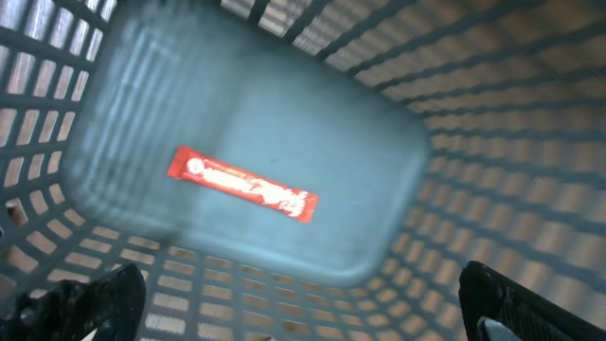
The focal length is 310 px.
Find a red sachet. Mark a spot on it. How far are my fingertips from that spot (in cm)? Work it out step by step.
Where the fingertips would meet: at (300, 279), depth ~ 9.5 cm
Red sachet: at (196, 169), depth ~ 30.6 cm
Forward = object depth - fingertip depth = 30.6 - 9.5 = 21.1 cm
Right of the fingertips ~ -10.6 cm
Down from the fingertips ~ -3.6 cm
Straight-line distance = sqrt(forward**2 + right**2 + down**2) = sqrt(21.1**2 + (-10.6)**2 + (-3.6)**2) = 23.9 cm
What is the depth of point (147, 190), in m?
0.298
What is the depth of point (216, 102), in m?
0.302
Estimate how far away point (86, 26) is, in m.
0.236
